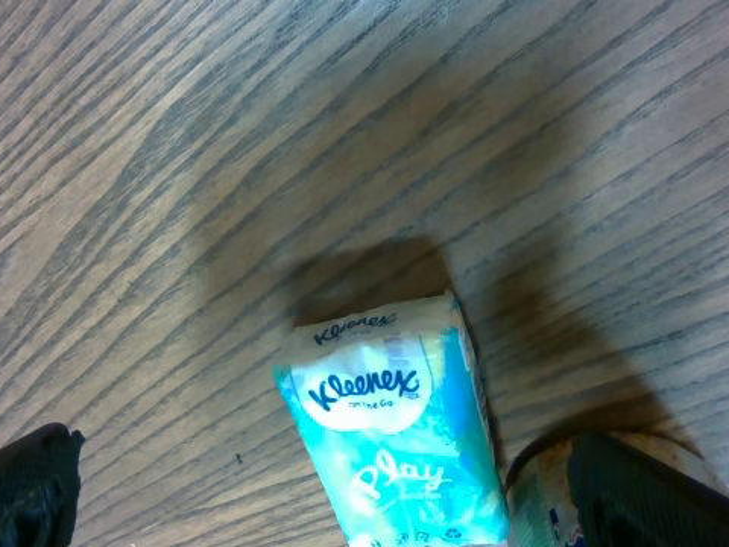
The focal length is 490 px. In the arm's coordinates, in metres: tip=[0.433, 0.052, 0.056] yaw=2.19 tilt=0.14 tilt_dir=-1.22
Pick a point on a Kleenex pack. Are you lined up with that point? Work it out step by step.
Kleenex pack: pixel (375, 377)
Where the gripper would land: (354, 351)
Offset right in the picture ≈ 0.006 m
Offset up in the picture ≈ -0.005 m
Picture right, in the arm's axes = (cos(yaw), sin(yaw)) = (cos(2.19), sin(2.19)) = (-0.580, 0.814)
Picture up, in the arm's axes = (-sin(yaw), cos(yaw)) = (-0.814, -0.580)
Move = offset right * picture right + offset up * picture up = 0.006 * (-0.580, 0.814) + (-0.005) * (-0.814, -0.580) = (0.001, 0.008) m
Target = tip + move = (0.433, 0.052) + (0.001, 0.008) = (0.434, 0.060) m
Distance to move = sqrt(0.001^2 + 0.008^2) = 0.008 m
Lined up (within 0.02 m)? 0.008 < 0.02, so yes
